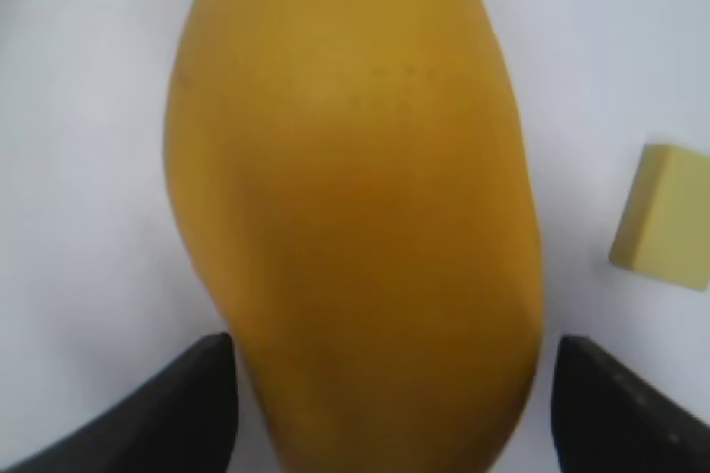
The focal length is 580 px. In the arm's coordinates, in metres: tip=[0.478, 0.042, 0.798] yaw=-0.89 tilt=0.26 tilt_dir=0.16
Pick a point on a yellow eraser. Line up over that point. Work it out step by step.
Yellow eraser: pixel (683, 195)
Spot straight below the gripper: (377, 335)
Gap right in the picture ≈ 0.072 m
Gap up in the picture ≈ 0.036 m
Picture right, in the arm's axes = (cos(yaw), sin(yaw)) = (cos(-0.89), sin(-0.89)) = (0.629, -0.777)
Picture up, in the arm's axes = (-sin(yaw), cos(yaw)) = (0.777, 0.629)
Move = gap right * picture right + gap up * picture up = 0.072 * (0.629, -0.777) + 0.036 * (0.777, 0.629) = (0.073, -0.033) m
Goal = tip + move = (0.478, 0.042) + (0.073, -0.033) = (0.551, 0.009) m
Distance to move = sqrt(0.073^2 + (-0.033)^2) = 0.080 m
Lined up before the move (within 0.02 m)? 0.080 >= 0.02, so no
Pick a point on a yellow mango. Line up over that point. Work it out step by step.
Yellow mango: pixel (347, 176)
Spot straight below the gripper: (377, 335)
Gap right in the picture ≈ -0.011 m
Gap up in the picture ≈ 0.044 m
Picture right, in the arm's axes = (cos(yaw), sin(yaw)) = (cos(-0.89), sin(-0.89)) = (0.629, -0.777)
Picture up, in the arm's axes = (-sin(yaw), cos(yaw)) = (0.777, 0.629)
Move = gap right * picture right + gap up * picture up = -0.011 * (0.629, -0.777) + 0.044 * (0.777, 0.629) = (0.027, 0.036) m
Goal = tip + move = (0.478, 0.042) + (0.027, 0.036) = (0.505, 0.078) m
Distance to move = sqrt(0.027^2 + 0.036^2) = 0.045 m
Lined up before the move (within 0.02 m)? 0.045 >= 0.02, so no
